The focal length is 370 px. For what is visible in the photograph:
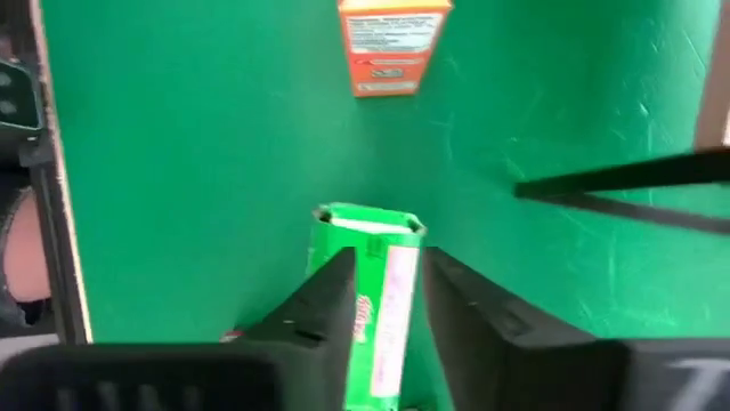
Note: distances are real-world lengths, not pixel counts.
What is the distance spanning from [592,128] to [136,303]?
339mm

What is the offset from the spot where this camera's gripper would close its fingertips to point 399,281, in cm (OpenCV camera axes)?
(0.2, 0.8, 1.5)

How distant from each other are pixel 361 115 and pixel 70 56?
0.214 meters

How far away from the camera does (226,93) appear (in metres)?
0.259

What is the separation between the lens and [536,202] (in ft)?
0.822

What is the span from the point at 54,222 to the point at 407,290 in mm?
273

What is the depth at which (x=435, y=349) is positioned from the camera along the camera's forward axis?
25.3cm

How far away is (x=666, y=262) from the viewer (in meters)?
0.246

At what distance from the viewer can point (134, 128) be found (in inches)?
10.30

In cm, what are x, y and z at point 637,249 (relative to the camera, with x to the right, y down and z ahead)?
(18.5, 3.1, 24.7)

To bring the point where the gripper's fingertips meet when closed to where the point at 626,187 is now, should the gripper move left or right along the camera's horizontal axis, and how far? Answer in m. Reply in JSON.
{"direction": "right", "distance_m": 0.094}

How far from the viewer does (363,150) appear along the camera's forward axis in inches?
10.05

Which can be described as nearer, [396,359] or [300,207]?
[396,359]

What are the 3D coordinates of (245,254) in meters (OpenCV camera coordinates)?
(-0.081, 0.035, 0.258)

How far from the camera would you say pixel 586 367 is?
0.041 metres

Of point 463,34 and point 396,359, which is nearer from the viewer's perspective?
point 396,359

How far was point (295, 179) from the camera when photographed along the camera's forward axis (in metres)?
0.257

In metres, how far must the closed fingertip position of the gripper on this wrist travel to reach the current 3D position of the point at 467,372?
0.039

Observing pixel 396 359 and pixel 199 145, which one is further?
pixel 199 145

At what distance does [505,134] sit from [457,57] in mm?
62

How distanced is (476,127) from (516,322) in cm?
20.9

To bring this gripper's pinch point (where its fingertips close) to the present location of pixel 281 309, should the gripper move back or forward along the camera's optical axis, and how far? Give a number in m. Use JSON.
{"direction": "back", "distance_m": 0.041}

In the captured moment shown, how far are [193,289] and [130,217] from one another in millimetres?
68

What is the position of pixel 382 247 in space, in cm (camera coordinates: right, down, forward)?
(0.7, 1.4, 12.3)

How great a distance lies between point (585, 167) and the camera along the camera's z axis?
0.250 m
